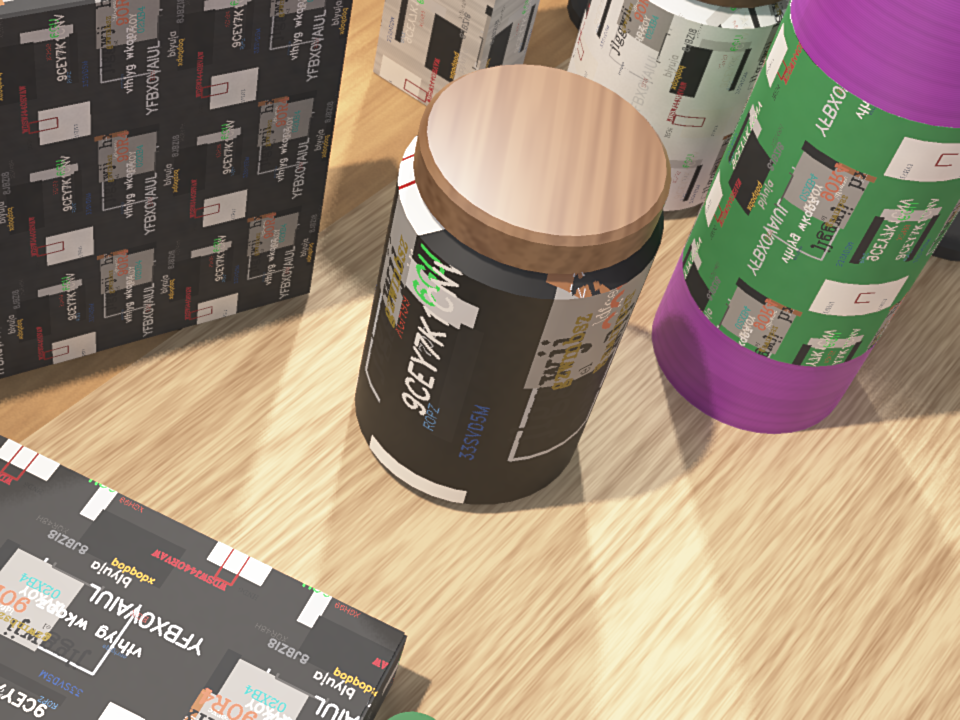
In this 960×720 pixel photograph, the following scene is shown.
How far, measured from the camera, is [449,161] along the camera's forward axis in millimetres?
397

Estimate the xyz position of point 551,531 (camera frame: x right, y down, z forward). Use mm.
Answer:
(24, 57, 485)

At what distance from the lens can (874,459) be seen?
1.741 ft

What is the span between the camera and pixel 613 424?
51.8 centimetres

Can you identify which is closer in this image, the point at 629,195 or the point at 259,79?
the point at 629,195

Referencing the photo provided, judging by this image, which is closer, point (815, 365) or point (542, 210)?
point (542, 210)

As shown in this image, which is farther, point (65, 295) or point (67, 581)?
point (65, 295)

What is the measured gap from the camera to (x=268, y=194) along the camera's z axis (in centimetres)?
47.6

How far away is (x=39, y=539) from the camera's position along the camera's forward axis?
0.412 meters

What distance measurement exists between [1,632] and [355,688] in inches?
3.79

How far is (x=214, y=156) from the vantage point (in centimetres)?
45.0

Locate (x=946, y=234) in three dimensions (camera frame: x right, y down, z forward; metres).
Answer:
(0.192, -0.052, 0.600)

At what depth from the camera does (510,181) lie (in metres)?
0.397

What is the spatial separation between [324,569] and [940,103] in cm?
23.0

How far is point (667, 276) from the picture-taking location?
0.569m

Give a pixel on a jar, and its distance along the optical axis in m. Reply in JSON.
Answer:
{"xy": [507, 279], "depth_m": 0.398}

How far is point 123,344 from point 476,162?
164 millimetres

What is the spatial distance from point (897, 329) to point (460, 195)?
25.3 centimetres
